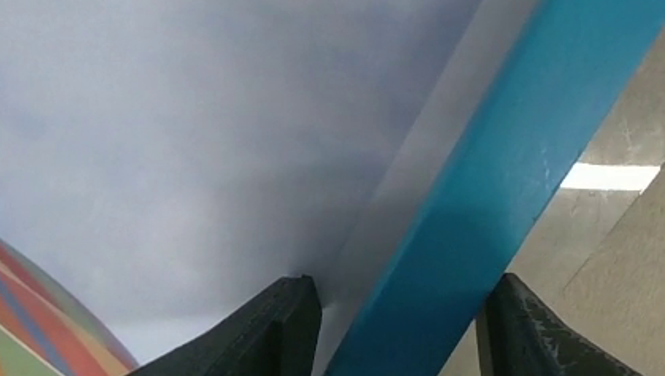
Input: Looking at this photo, what's the depth of the spot at pixel column 81, row 329?
Output: 0.159 m.
Input: What's the distance between the spot at pixel column 656, row 375 and the spot at pixel column 81, row 329?
Output: 0.142 m.
Input: Say the depth of the spot at pixel column 651, row 138.
Output: 0.143 m.
